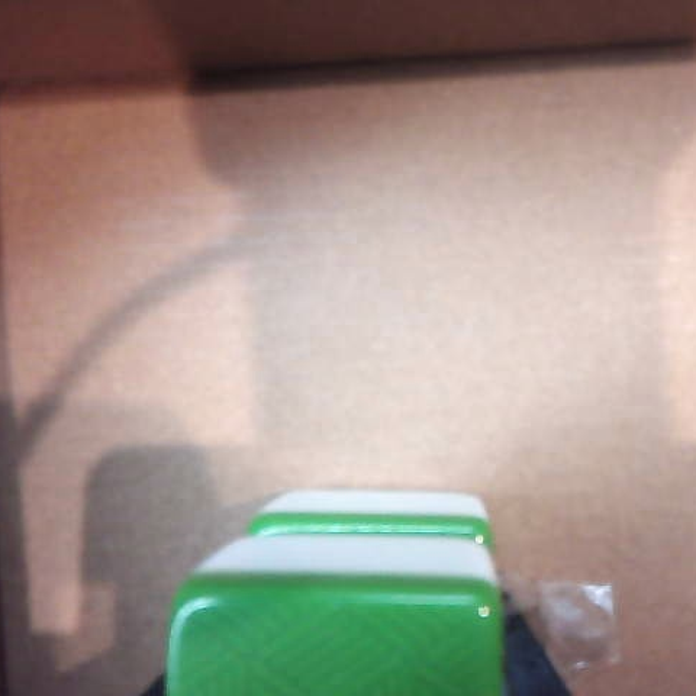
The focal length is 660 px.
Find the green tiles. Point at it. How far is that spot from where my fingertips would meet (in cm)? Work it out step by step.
Where the fingertips would meet: pixel (374, 613), depth ~ 9.5 cm
Green tiles: pixel (340, 631), depth ~ 5.9 cm
Forward = object depth - fingertip depth = 5.9 - 9.5 = -3.6 cm
Right of the fingertips ~ 0.0 cm
Down from the fingertips ~ -1.3 cm
Straight-line distance = sqrt(forward**2 + right**2 + down**2) = sqrt((-3.6)**2 + 0.0**2 + (-1.3)**2) = 3.8 cm
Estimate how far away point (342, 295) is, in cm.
10.3
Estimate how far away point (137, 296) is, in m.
0.103
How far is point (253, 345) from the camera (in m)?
0.103
